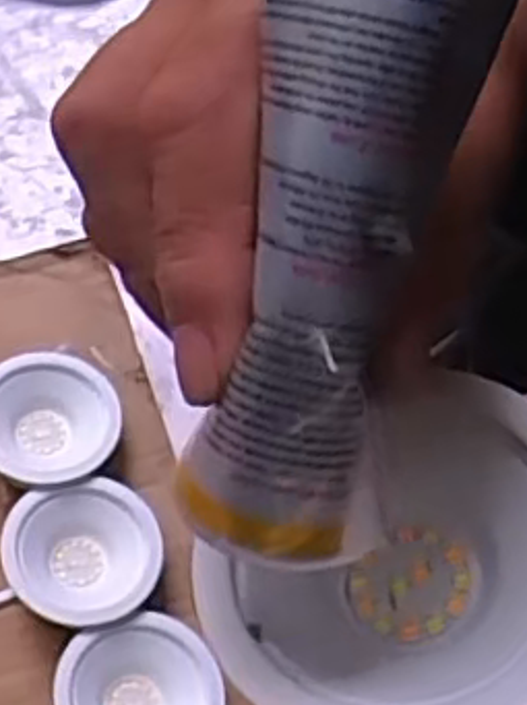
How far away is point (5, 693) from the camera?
0.532 m

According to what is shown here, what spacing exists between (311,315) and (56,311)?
1.555 feet

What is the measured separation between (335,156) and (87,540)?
0.425 m

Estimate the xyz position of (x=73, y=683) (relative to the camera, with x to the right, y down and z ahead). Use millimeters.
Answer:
(-81, 140, 506)

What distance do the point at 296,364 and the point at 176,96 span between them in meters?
0.045

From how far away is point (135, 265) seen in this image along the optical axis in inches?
7.51

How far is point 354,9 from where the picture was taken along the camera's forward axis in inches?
6.12

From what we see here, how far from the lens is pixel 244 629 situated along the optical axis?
205mm

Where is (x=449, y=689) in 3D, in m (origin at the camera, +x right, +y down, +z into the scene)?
(0.030, 0.055, 0.197)

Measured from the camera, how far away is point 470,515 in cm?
22.1

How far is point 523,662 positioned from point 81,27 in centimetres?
59.7

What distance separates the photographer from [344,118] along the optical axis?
15.7 centimetres

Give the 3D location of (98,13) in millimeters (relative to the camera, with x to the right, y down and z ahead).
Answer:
(-103, -212, 715)

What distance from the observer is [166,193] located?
0.581ft

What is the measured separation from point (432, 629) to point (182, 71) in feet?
0.361

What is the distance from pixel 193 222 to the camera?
174 mm

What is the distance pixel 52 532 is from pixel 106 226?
383mm

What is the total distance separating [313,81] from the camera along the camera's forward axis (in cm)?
15.9
